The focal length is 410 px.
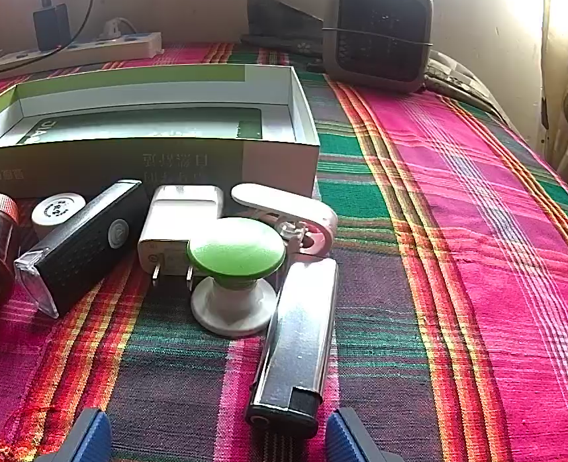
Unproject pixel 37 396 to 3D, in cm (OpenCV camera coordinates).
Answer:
(-8.3, 5.4, 11.1)

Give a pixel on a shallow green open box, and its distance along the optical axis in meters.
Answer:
(111, 166), 0.197 meters

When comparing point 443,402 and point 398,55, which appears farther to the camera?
point 398,55

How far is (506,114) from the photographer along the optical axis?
632mm

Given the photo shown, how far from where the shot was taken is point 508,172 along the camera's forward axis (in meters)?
0.313

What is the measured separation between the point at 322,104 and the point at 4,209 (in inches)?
11.24

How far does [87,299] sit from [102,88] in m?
0.231

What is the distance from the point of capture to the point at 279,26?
54.9 cm

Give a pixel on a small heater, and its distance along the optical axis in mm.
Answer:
(380, 34), 398 mm

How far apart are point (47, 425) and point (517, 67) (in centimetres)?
77.2

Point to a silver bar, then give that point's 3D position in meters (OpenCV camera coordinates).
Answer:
[297,346], at (0.005, 0.038, 0.133)

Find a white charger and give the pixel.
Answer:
[174, 229]

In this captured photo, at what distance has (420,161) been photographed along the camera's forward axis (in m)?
0.289

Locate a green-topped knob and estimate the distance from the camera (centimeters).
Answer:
[233,282], 13.5 centimeters

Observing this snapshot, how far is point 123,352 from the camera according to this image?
0.130 meters

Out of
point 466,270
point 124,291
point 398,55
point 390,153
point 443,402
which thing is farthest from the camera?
point 398,55

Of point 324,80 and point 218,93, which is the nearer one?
point 218,93

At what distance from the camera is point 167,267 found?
0.535ft

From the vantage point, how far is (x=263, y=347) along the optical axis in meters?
0.134

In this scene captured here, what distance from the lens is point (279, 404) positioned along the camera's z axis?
4.42 inches

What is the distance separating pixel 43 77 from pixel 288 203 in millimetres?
454

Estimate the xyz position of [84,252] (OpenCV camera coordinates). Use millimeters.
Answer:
(-77, 6, 146)
